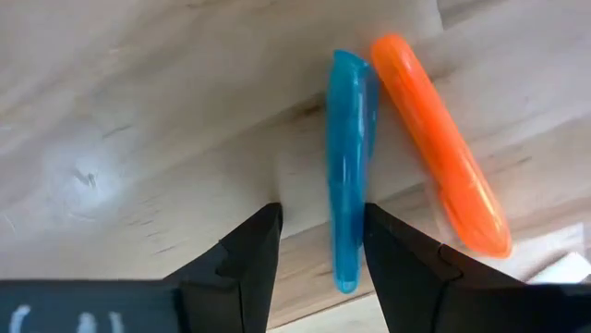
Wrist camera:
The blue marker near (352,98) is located 2.0 inches from the end effector's fingertips.
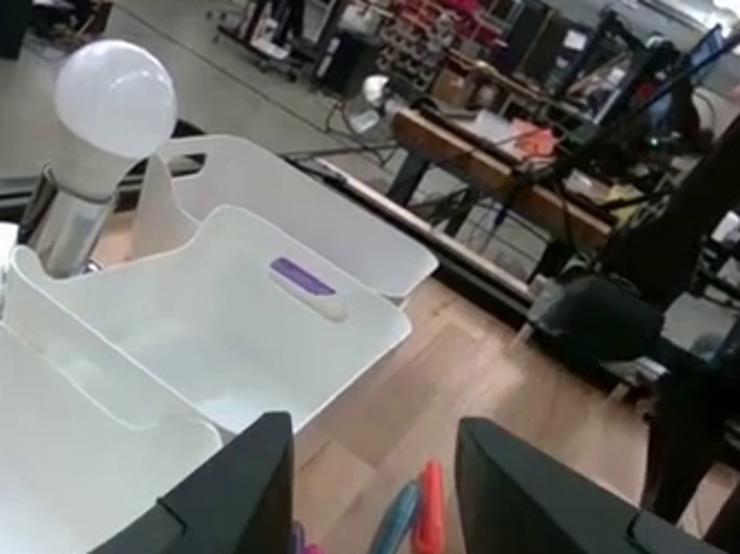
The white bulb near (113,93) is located 10.8 inches from the end effector's fingertips.
